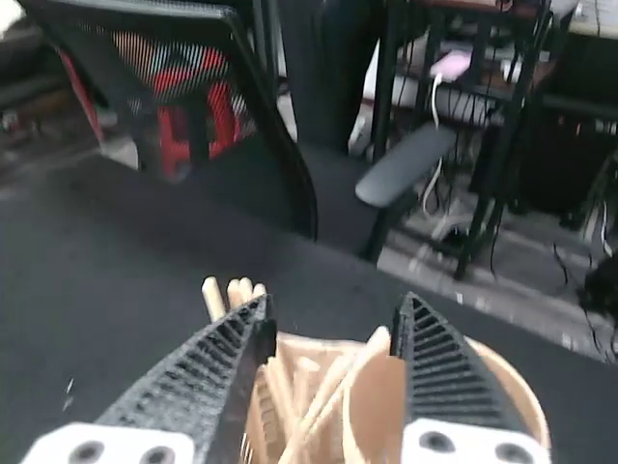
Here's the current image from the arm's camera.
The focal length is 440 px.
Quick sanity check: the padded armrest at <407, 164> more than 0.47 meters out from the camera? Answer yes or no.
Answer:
yes
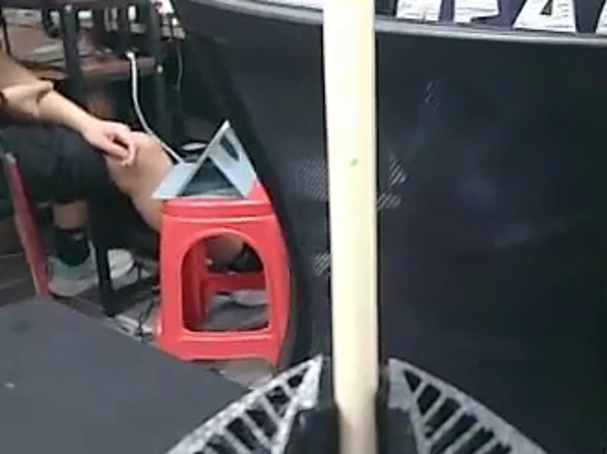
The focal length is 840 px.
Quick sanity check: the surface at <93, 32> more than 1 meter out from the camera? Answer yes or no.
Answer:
yes
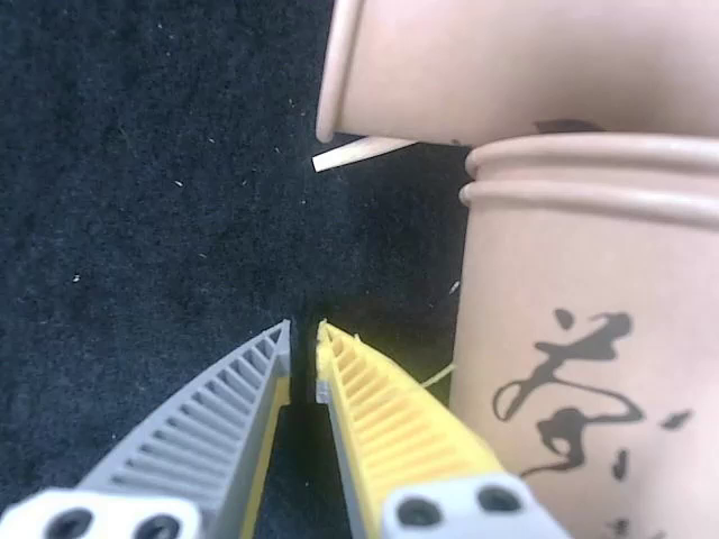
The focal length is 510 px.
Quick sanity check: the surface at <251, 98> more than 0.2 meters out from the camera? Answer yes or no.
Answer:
no
